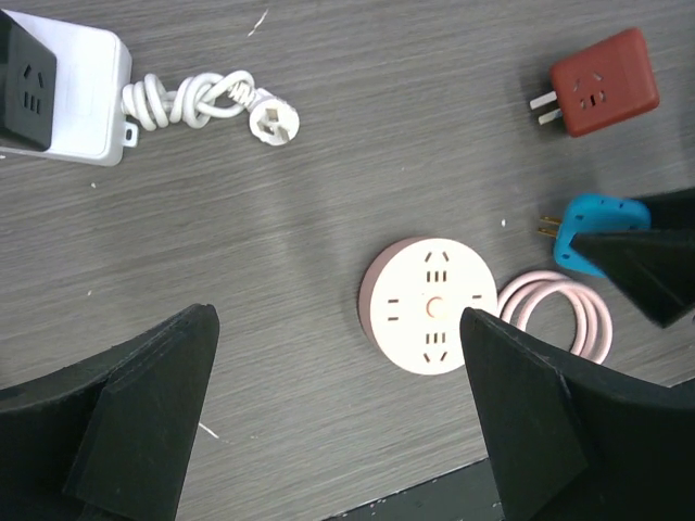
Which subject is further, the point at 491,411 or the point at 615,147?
the point at 615,147

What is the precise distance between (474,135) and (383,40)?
10.0 cm

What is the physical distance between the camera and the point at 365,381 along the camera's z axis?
33.1 centimetres

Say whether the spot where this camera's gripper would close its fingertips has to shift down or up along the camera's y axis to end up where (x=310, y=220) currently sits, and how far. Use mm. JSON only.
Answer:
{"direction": "up", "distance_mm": 49}

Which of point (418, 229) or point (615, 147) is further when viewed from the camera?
point (615, 147)

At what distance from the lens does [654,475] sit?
0.198 feet

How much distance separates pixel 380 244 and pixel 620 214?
17.8 centimetres

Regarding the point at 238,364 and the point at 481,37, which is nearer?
the point at 238,364

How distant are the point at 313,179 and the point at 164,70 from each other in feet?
0.410

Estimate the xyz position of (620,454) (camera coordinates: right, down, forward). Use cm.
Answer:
(4.2, 2.9, 6.5)

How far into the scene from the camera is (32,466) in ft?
0.198

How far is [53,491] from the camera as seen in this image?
66 millimetres

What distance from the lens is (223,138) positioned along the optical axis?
0.982 feet

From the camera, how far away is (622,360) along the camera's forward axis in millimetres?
381

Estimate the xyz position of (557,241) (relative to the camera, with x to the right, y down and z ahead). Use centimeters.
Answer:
(16.8, -1.7, 34.2)

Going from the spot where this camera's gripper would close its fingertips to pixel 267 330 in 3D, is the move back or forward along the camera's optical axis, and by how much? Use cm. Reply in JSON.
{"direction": "forward", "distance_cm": 16.4}

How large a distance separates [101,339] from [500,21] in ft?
1.259

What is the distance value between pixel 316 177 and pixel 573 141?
0.729ft

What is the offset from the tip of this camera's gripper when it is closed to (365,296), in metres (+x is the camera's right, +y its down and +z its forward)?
(0.015, 0.006, 0.158)

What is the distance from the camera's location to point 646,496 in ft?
0.208

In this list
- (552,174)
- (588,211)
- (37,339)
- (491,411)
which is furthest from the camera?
(552,174)

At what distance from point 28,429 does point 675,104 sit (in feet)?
1.616

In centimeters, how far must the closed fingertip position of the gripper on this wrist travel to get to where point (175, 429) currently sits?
6.2

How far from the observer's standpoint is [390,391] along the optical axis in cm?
33.6

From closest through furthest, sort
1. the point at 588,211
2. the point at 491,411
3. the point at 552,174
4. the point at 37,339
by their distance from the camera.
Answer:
the point at 491,411 < the point at 37,339 < the point at 588,211 < the point at 552,174

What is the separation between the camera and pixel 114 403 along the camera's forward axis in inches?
3.23

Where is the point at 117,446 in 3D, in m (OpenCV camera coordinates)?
(-0.045, 0.036, 0.083)
